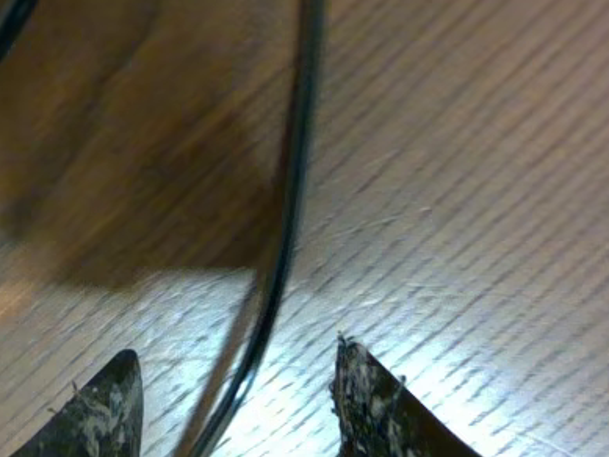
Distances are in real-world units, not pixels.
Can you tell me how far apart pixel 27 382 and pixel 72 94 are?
71 millimetres

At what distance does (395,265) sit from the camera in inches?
4.85

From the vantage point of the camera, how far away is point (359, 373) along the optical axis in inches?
3.53

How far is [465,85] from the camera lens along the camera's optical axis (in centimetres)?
11.6

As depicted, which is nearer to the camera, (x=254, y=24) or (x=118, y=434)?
(x=118, y=434)

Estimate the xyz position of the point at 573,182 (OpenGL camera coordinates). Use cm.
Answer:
(6.0, 1.1, -12.5)

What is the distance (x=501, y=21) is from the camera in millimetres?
114

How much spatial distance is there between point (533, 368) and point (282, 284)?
0.218ft

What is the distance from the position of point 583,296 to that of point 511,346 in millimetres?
20

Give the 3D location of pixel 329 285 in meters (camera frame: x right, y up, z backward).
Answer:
(0.005, -0.013, -0.122)

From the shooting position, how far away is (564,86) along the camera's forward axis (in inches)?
4.69

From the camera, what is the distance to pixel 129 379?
0.086 m

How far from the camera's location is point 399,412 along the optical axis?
0.075 meters

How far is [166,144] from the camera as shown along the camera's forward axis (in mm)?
108

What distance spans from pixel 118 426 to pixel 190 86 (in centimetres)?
6.9

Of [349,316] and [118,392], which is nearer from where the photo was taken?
[118,392]

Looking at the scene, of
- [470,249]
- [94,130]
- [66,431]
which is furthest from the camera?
[470,249]

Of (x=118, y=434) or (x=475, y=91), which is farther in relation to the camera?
(x=475, y=91)

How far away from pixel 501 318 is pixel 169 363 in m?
0.081

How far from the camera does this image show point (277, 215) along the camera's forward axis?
11.6 cm

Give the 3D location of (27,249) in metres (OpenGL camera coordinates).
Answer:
(-0.064, -0.005, -0.109)

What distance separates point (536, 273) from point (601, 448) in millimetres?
53

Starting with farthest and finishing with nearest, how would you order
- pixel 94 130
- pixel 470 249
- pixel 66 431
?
1. pixel 470 249
2. pixel 94 130
3. pixel 66 431
